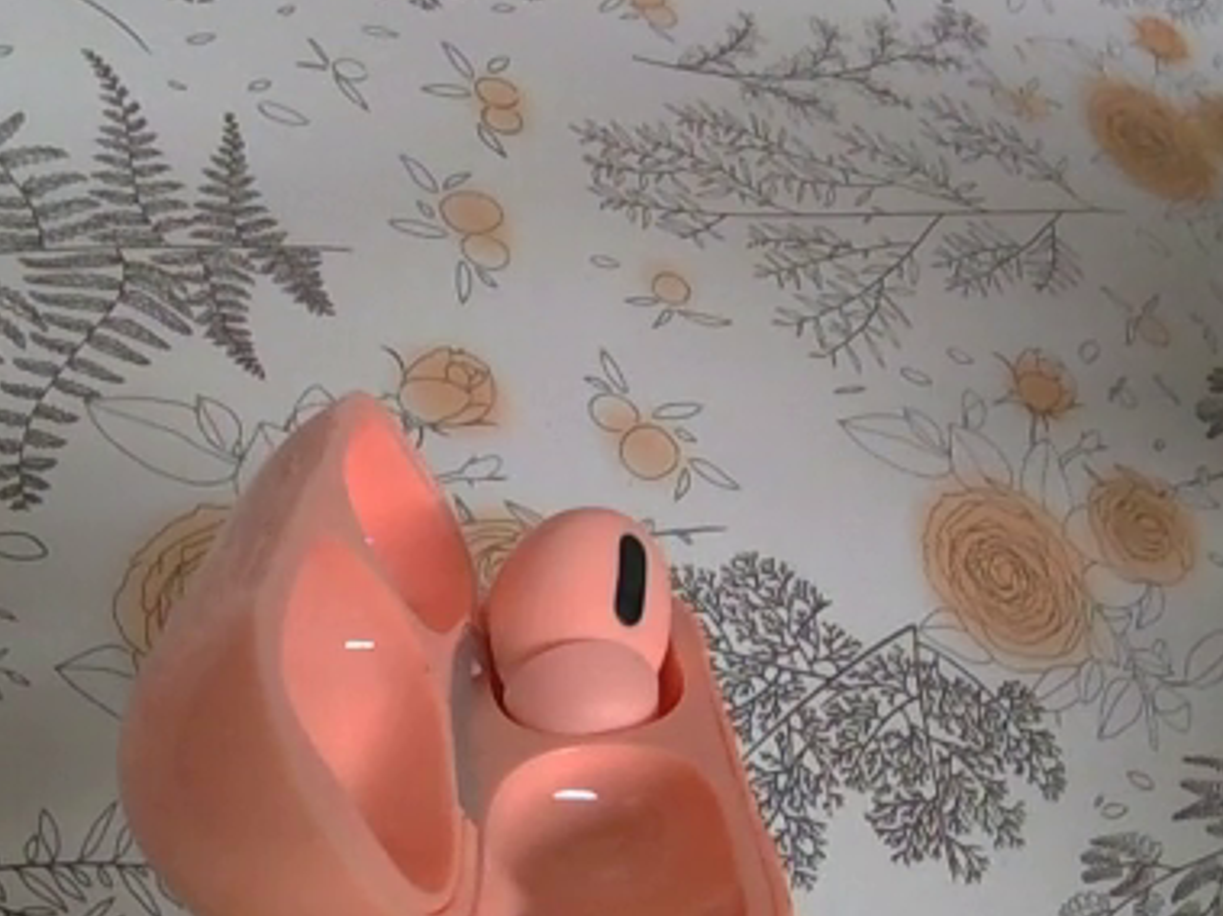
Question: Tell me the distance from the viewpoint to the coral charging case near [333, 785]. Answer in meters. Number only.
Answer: 0.061

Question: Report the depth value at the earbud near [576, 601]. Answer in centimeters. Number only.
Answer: 9.4

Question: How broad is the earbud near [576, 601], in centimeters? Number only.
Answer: 1.4

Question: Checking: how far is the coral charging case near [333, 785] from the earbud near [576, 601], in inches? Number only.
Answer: 1.4

